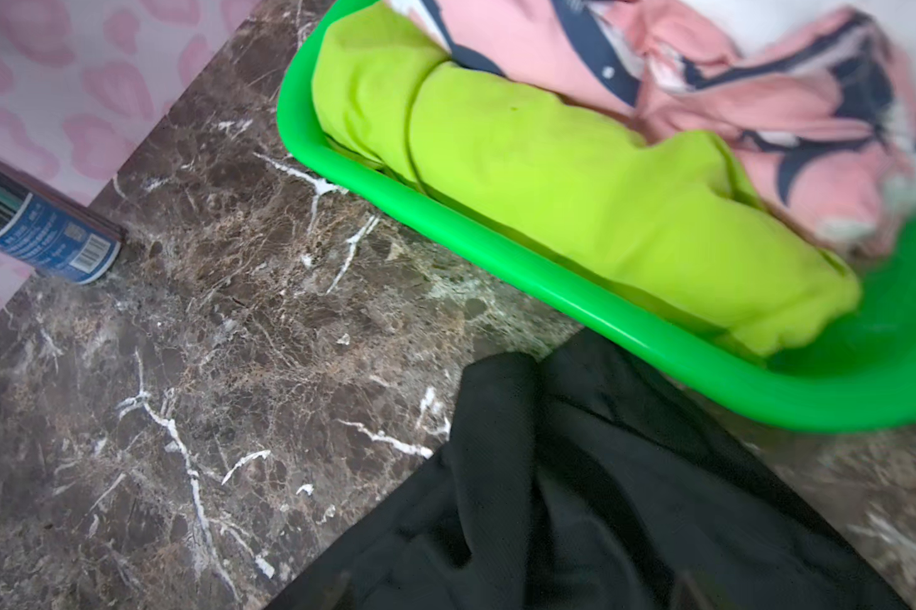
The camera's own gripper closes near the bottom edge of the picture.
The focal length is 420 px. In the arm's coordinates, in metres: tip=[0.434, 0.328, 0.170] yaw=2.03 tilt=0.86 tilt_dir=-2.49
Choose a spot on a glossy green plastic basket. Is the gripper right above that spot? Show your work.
Glossy green plastic basket: at (893, 362)
Where the gripper would land: (570, 564)
Gap right in the picture ≈ 0.124 m
Gap up in the picture ≈ 0.067 m
Picture right, in the arm's axes = (cos(yaw), sin(yaw)) = (cos(2.03), sin(2.03)) = (-0.443, 0.896)
Picture up, in the arm's axes = (-sin(yaw), cos(yaw)) = (-0.896, -0.443)
Move = gap right · picture right + gap up · picture up = 0.124 · (-0.443, 0.896) + 0.067 · (-0.896, -0.443) = (-0.115, 0.081) m
Target = tip + move = (0.434, 0.328) + (-0.115, 0.081) = (0.319, 0.409) m
Distance to move = √((-0.115)² + 0.081²) = 0.141 m
Lined up (within 0.02 m)? 0.141 ≥ 0.02, so no
